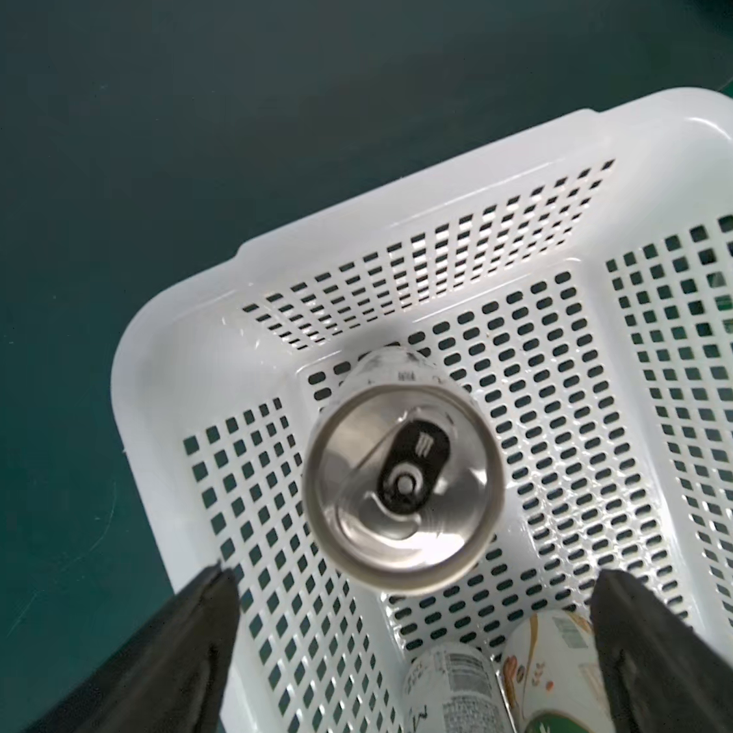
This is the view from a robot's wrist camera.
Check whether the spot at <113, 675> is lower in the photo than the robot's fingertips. Yes.
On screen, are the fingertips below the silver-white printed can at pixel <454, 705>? No.
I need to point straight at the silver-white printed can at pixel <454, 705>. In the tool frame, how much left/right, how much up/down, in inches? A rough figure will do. 1 right, 6 down
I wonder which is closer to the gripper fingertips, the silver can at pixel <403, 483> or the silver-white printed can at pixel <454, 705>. silver can
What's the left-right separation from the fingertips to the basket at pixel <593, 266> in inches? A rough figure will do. 4 right
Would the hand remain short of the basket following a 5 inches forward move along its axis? Yes.
